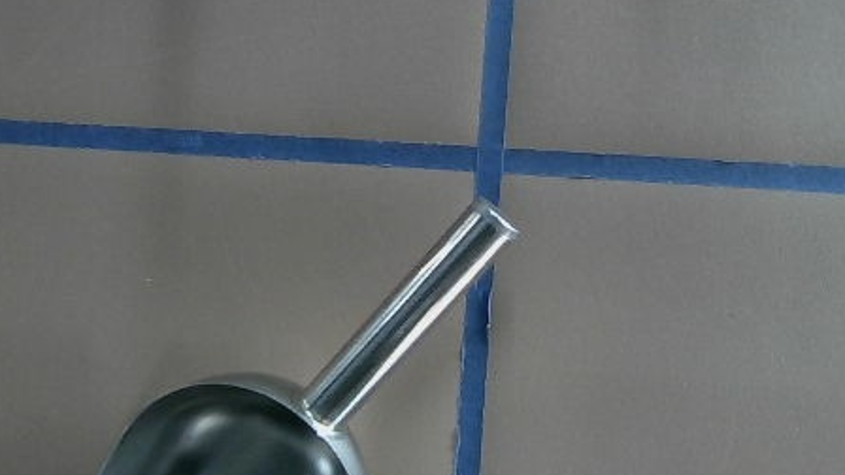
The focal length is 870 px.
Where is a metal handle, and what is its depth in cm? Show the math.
Location: (453, 264)
Endpoints: (312, 418), (499, 214)
Span in pixels = sqrt((499 - 312)^2 + (418 - 214)^2) = 277 px
Real span ≈ 9.5 cm
Distance = focal length * real span / span in pixels = 870 * 9.5 / 277 = 29.8 cm
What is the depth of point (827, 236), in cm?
33.0
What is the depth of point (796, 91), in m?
0.331
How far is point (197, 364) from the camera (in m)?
0.352
